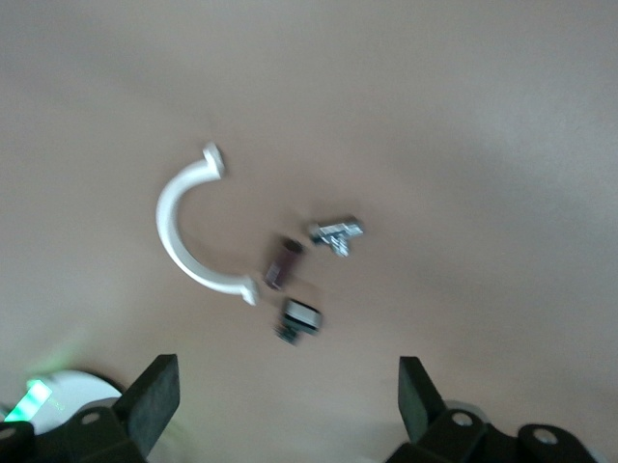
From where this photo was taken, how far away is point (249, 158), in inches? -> 16.5 in
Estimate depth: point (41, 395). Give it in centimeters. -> 58.8 cm
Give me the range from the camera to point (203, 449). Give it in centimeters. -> 67.0 cm
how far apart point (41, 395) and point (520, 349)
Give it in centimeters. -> 72.7 cm
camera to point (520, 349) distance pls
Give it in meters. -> 0.511 m
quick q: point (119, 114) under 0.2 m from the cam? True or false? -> False
